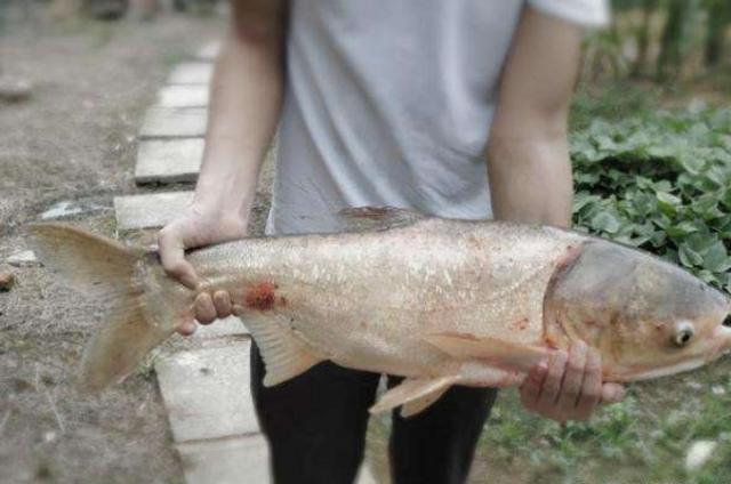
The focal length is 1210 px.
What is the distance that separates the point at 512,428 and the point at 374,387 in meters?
1.51

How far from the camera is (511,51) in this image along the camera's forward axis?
1.93 metres

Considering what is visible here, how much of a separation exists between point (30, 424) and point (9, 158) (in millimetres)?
2621

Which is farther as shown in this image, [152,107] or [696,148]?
[152,107]

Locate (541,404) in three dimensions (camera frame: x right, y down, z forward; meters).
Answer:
(0.28, 0.26, 1.91)

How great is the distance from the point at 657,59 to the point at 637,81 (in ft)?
0.64

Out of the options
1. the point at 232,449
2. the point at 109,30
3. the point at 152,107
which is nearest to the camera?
the point at 232,449

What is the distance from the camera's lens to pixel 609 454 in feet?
11.4

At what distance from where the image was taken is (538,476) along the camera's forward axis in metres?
3.39

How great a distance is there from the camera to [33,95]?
709 centimetres

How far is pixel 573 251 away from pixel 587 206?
2733 mm

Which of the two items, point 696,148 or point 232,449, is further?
point 696,148

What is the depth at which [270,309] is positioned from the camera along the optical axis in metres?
1.98

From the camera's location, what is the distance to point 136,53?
879 cm

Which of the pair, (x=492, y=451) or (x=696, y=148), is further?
(x=696, y=148)

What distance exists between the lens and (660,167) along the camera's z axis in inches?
196

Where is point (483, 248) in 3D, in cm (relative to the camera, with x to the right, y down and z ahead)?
(19, 1, 195)

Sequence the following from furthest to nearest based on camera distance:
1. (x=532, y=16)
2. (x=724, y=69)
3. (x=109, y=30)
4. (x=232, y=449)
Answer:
1. (x=109, y=30)
2. (x=724, y=69)
3. (x=232, y=449)
4. (x=532, y=16)

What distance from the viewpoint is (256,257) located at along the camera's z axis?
198 centimetres

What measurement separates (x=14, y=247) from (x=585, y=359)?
3.24m

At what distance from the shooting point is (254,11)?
2014mm

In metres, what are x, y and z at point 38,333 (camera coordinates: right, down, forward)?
(-1.05, 0.30, 3.91)

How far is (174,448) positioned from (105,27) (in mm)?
7567
